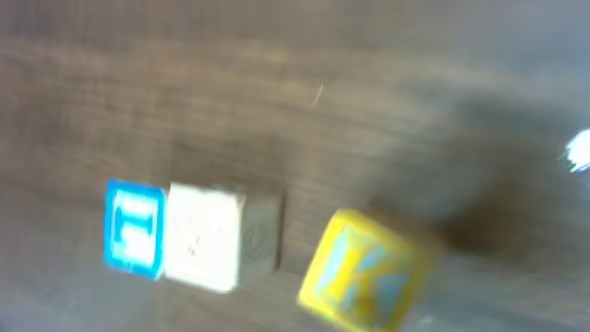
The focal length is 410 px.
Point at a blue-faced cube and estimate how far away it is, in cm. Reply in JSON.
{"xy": [134, 227], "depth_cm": 14.7}
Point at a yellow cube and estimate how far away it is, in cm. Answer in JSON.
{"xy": [362, 278], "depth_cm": 11.0}
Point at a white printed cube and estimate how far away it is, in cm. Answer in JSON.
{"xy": [213, 237], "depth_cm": 13.3}
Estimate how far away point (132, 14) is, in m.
0.178
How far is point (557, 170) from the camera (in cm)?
11.8
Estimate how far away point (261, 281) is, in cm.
16.3
